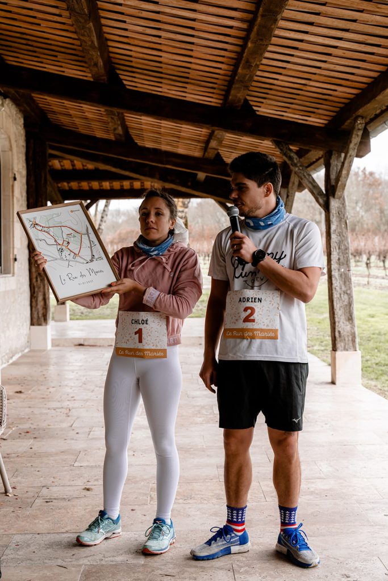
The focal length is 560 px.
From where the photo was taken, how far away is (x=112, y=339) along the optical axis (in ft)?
30.6

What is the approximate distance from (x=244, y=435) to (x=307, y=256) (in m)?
0.77

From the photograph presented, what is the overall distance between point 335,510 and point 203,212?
24.3 metres

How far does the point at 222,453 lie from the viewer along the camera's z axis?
377 cm

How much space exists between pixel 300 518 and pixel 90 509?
1058mm

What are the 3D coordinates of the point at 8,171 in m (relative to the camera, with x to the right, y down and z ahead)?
(-2.49, -1.60, 7.50)

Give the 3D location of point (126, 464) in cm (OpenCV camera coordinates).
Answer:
(-29, 76, 242)

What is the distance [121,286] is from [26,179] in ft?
22.2

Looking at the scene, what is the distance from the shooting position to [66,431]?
168 inches

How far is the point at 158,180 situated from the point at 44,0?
5.63 metres

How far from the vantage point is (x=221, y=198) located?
33.8ft

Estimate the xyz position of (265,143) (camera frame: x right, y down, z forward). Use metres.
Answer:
(0.95, -1.95, 7.35)

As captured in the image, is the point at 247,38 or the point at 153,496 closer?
the point at 153,496

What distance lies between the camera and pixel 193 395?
5.57 m

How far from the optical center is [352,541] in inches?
96.9

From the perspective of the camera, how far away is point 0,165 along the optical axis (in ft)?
24.5

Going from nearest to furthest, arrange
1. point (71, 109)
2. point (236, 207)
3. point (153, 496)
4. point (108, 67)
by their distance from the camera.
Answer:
1. point (236, 207)
2. point (153, 496)
3. point (108, 67)
4. point (71, 109)

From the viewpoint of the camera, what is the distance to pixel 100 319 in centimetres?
1359

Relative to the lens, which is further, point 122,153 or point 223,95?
point 122,153

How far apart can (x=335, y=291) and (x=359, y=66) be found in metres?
2.45

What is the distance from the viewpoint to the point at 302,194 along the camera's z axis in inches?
1076

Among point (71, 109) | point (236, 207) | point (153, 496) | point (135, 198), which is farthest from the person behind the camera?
point (135, 198)

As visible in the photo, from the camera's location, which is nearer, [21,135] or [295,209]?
[21,135]
